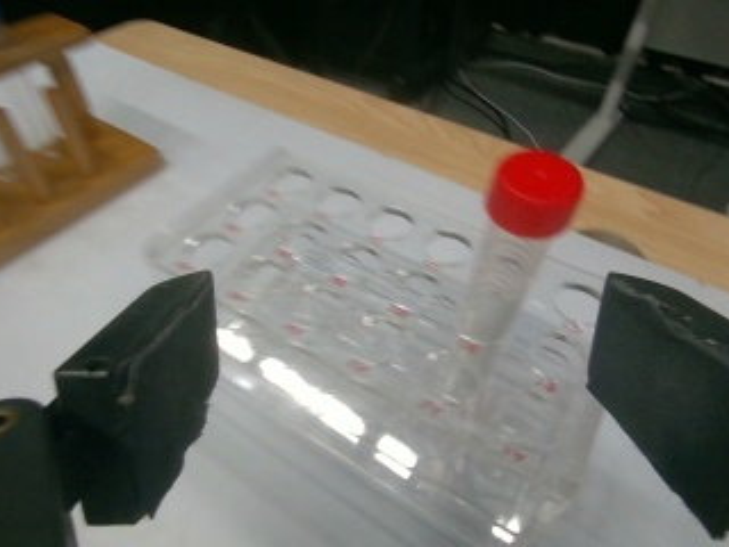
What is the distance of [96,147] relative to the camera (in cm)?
32.0

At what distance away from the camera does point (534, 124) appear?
5.143 feet

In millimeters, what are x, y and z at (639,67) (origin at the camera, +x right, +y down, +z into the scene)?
(974, -733, 1765)

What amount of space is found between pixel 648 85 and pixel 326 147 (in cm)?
173.8

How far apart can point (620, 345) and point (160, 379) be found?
0.075 metres

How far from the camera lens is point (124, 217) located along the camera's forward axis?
0.972 feet

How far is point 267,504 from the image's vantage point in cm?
18.5

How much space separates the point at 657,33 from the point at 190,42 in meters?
1.352

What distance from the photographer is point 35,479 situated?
1.94 inches

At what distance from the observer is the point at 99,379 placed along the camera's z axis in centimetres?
6.0

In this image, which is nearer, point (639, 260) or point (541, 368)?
point (541, 368)

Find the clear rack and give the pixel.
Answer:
(351, 331)

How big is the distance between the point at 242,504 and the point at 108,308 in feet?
0.414

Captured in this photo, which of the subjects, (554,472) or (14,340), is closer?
(554,472)

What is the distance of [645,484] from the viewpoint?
0.192m

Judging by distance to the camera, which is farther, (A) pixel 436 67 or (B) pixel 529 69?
(B) pixel 529 69

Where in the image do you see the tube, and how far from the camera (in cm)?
(511, 283), 13.4 cm

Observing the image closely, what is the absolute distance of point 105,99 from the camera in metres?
0.394

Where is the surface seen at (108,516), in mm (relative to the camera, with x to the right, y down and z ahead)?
(-35, 33, 66)
